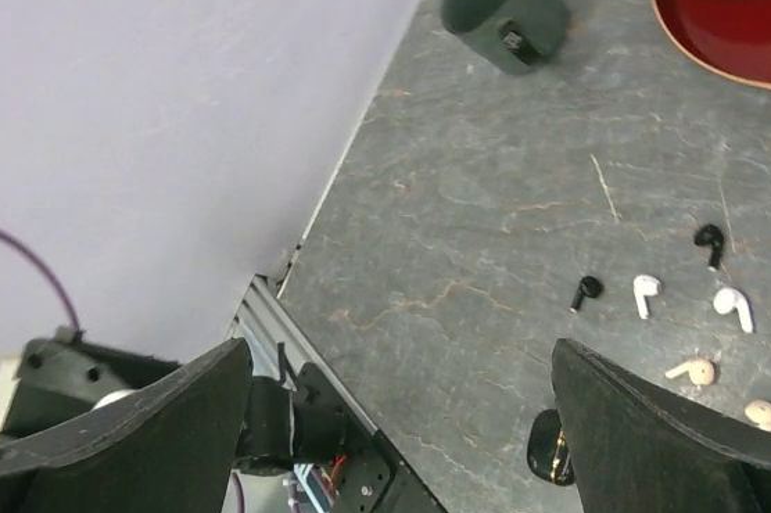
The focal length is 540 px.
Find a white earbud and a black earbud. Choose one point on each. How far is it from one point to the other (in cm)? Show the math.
White earbud: pixel (730, 298), depth ~ 35.2 cm
Black earbud: pixel (707, 236), depth ~ 37.3 cm
Difference across the image ~ 4.2 cm
Depth difference = 37.3 - 35.2 = 2.1 cm
Straight-line distance = sqrt(difference across the image**2 + depth difference**2) = sqrt(4.2**2 + 2.1**2) = 4.7 cm
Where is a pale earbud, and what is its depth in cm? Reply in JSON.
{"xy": [646, 287], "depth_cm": 39.3}
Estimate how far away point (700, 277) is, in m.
0.377
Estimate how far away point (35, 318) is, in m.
0.670
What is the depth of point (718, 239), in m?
0.369
